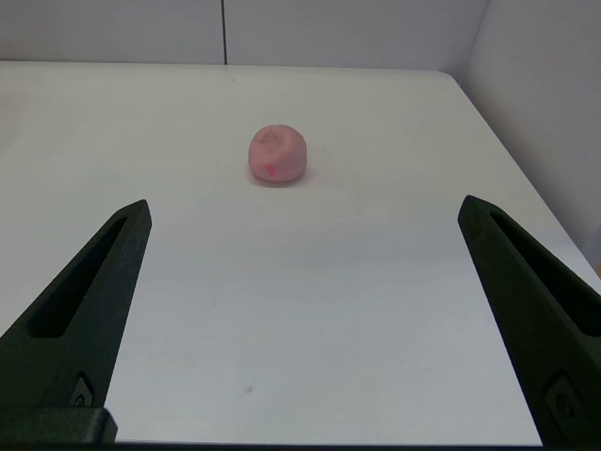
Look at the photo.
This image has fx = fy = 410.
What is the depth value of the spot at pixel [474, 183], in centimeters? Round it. about 44 cm
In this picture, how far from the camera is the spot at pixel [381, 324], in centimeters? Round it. about 29 cm
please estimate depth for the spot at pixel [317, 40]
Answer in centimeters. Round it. about 65 cm
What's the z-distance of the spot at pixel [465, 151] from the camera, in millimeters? about 485 mm
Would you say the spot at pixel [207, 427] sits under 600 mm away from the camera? yes
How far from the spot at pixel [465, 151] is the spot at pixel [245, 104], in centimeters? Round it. about 29 cm
